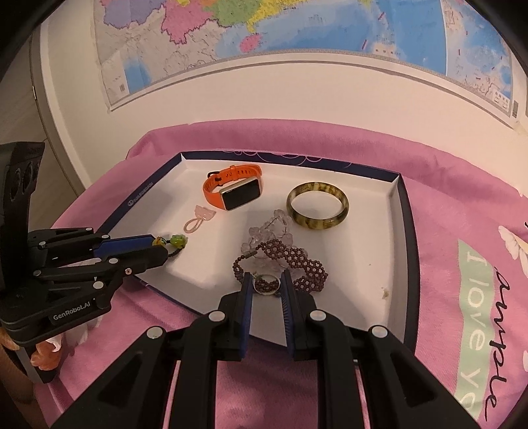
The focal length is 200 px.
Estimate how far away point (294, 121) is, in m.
0.271
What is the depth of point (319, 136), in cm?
26.0
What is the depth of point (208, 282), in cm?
15.5
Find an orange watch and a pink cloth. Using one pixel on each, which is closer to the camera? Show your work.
Orange watch: pixel (244, 191), depth ≈ 20.3 cm
Pink cloth: pixel (251, 393), depth ≈ 9.5 cm
Comparison: 9.5 < 20.3
Closer: pink cloth
